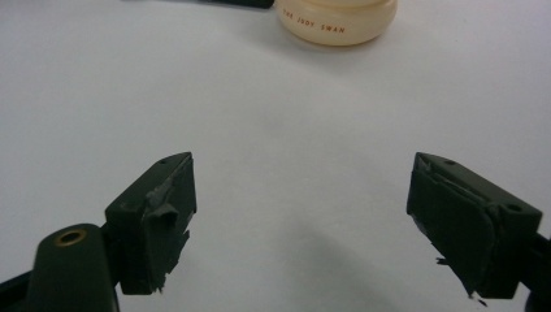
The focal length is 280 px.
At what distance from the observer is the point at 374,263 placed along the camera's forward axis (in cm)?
13.4

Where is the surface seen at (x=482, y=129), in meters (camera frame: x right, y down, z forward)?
(0.135, -0.017, 0.182)

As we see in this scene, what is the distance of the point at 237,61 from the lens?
0.22 meters

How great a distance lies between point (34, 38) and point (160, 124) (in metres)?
0.17

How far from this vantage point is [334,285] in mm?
128

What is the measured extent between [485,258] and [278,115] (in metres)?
0.14

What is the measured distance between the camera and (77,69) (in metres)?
0.22

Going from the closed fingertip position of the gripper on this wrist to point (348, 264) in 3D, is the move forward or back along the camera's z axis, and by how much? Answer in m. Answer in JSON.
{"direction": "forward", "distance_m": 0.021}

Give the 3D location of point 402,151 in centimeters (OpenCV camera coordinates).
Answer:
(7.8, -0.3, 17.2)

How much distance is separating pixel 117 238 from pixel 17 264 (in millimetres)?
114

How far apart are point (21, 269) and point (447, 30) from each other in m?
0.34

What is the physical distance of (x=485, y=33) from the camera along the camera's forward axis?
247 millimetres

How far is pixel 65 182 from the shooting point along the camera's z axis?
16.0 cm

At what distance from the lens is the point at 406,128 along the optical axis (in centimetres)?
18.3

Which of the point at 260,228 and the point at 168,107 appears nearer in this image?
the point at 260,228

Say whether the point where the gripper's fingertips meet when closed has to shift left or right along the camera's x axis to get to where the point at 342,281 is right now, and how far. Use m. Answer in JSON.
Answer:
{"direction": "right", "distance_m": 0.022}

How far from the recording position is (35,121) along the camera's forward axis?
0.615 ft

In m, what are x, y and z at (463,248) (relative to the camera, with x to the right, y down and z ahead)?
(0.049, 0.024, 0.073)

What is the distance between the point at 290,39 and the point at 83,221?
19.9 cm

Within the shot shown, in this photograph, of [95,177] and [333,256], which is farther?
[95,177]

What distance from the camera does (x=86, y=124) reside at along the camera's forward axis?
7.32 inches

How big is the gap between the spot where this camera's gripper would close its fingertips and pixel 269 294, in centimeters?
5.8

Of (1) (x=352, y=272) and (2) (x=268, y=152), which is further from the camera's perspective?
(2) (x=268, y=152)

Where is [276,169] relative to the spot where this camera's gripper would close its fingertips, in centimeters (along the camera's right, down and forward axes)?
(-0.8, 0.2, 5.2)

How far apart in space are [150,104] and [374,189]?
0.516 ft

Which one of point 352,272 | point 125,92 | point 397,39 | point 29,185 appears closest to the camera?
point 352,272

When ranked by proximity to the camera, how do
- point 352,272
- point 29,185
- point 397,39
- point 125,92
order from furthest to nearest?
point 397,39, point 125,92, point 29,185, point 352,272
